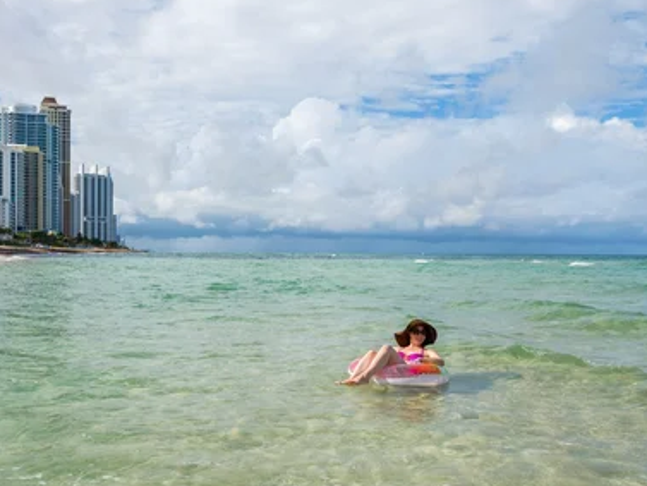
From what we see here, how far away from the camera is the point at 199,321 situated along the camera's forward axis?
1983 cm

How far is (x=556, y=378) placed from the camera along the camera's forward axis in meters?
11.9

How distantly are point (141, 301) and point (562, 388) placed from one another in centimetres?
1988

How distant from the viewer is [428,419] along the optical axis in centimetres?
881

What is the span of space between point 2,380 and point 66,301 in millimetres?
16988

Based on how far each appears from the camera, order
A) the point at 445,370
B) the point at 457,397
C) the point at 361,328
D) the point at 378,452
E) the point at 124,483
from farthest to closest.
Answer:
the point at 361,328, the point at 445,370, the point at 457,397, the point at 378,452, the point at 124,483

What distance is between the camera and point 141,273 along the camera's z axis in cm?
6151

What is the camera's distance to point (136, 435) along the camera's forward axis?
752 centimetres

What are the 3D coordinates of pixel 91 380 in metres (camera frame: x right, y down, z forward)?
(-3.71, 2.20, 10.62)

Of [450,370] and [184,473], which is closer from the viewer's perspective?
[184,473]

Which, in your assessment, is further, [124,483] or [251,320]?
[251,320]

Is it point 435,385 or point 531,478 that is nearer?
point 531,478

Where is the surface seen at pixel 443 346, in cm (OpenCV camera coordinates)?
(271, 235, 1575)

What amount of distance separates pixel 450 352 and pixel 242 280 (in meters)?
36.1

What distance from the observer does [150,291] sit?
3467 cm

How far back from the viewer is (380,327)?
1921 cm

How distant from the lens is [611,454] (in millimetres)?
7457

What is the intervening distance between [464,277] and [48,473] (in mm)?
52605

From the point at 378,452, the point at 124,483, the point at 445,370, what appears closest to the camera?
the point at 124,483

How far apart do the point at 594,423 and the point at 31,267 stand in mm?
76994

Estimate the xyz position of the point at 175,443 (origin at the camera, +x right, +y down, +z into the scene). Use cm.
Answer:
(-160, 217, 723)

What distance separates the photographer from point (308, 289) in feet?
125

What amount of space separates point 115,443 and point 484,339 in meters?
11.5
